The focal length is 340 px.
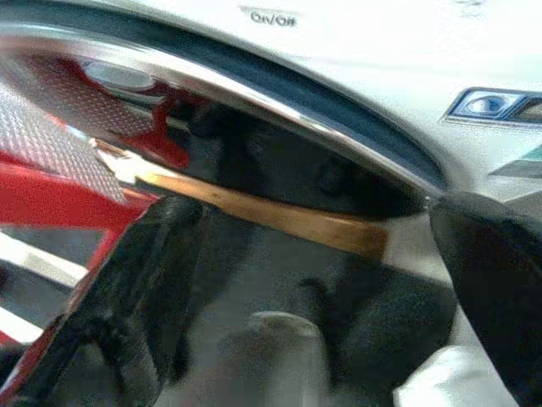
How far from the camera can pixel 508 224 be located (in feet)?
0.234

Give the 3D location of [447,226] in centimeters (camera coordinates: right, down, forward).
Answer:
(4.8, 0.7, 9.2)

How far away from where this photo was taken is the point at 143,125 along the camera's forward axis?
425mm

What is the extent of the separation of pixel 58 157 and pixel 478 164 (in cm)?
36.7

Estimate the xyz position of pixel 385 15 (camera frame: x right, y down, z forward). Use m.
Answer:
(0.037, -0.059, 0.110)

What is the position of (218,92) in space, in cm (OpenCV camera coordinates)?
(-2.6, -5.2, 16.7)

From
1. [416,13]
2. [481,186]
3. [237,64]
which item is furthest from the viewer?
[481,186]

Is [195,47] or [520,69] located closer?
[520,69]

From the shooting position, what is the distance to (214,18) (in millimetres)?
139

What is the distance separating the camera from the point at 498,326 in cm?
7.4

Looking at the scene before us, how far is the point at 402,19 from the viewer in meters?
0.109

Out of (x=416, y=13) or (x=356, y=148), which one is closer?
(x=416, y=13)

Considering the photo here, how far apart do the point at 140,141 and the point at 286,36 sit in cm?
35.4

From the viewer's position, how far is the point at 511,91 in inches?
5.16

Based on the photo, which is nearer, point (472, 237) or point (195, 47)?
point (472, 237)

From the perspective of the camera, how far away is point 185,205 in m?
0.085

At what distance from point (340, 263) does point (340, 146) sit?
491 millimetres

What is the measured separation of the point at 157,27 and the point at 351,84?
0.094 meters

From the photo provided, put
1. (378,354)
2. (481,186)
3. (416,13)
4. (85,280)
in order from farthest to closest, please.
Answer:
1. (378,354)
2. (481,186)
3. (416,13)
4. (85,280)

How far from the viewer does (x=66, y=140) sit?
1.171 ft

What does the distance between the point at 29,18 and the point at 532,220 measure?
0.757ft

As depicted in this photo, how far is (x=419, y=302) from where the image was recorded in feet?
1.932
